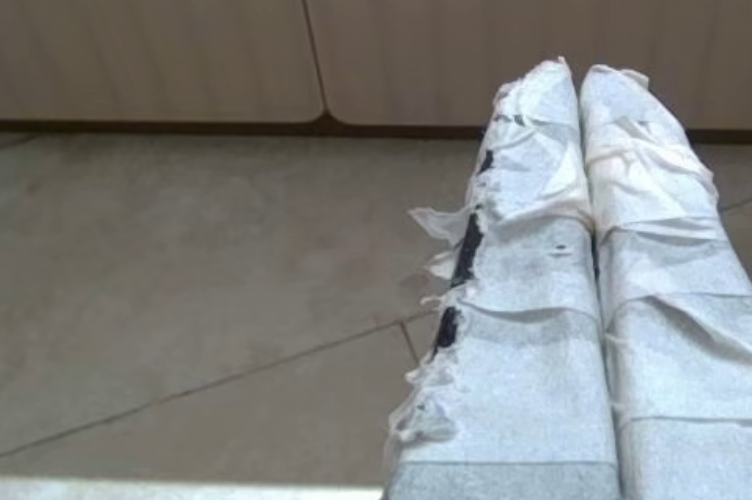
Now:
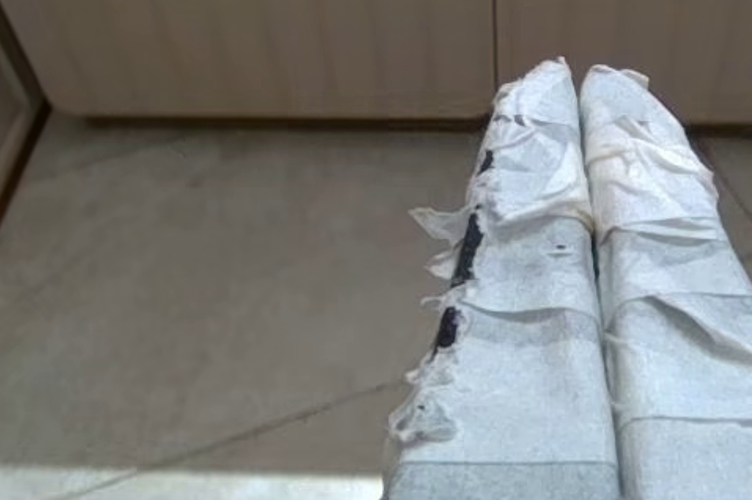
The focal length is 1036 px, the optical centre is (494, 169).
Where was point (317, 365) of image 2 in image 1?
[129, 370]
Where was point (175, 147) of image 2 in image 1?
[20, 150]
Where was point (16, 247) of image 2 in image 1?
out of view
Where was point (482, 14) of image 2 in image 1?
[297, 19]
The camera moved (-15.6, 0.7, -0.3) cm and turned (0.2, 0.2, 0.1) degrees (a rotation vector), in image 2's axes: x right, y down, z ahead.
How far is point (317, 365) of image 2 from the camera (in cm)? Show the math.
Match in image 1: (129, 370)
Lens distortion: small
Corrected for the turn = (129, 370) rotated by (-0.2, -0.2, -0.1) degrees = (125, 375)
Parallax in x = 125 - 317 = -192 px
Pixels from centre = 125 - 494 = -369 px
Depth = (focal length * move right - pixels from centre * move ahead) / parallax = (1036 * (-15.6) - (-369) * (-0.3)) / (-192) = (-16161.6 - 110.7) / (-192) = -16272.3 / (-192) = 84.8 cm
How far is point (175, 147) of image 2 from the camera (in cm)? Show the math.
Match in image 1: (20, 150)
Lens distortion: small
Corrected for the turn = (20, 150) rotated by (-0.2, -0.2, -0.1) degrees = (16, 154)
Parallax in x = 16 - 175 = -159 px
Pixels from centre = 16 - 494 = -478 px
Depth = (focal length * move right - pixels from centre * move ahead) / parallax = (1036 * (-15.6) - (-478) * (-0.3)) / (-159) = (-16161.6 - 143.4) / (-159) = -16305 / (-159) = 102.5 cm
